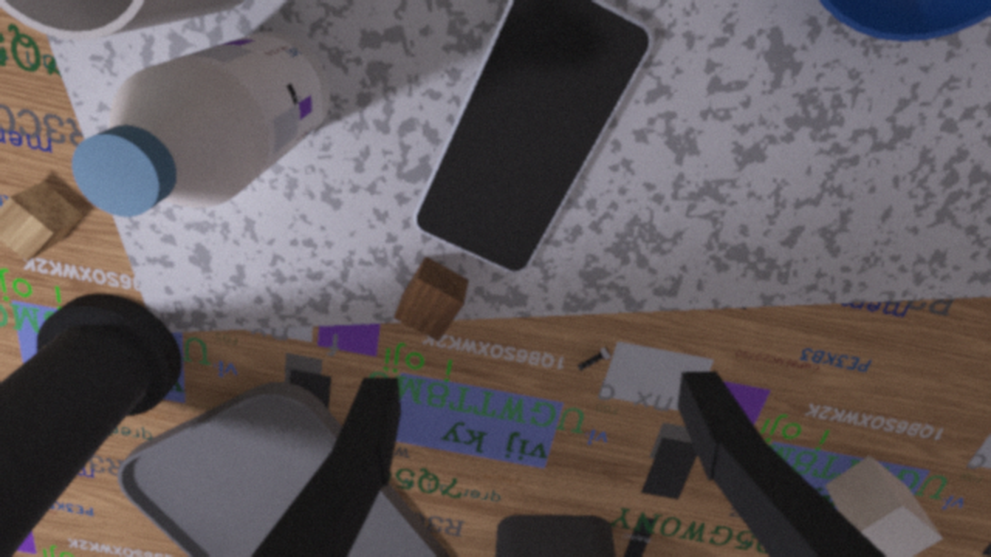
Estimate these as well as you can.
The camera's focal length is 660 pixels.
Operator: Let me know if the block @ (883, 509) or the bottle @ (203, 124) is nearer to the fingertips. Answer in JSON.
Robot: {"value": "bottle"}
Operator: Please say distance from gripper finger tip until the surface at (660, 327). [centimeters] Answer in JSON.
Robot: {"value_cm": 29.5}
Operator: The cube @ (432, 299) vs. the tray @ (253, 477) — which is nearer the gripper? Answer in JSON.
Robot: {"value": "cube"}
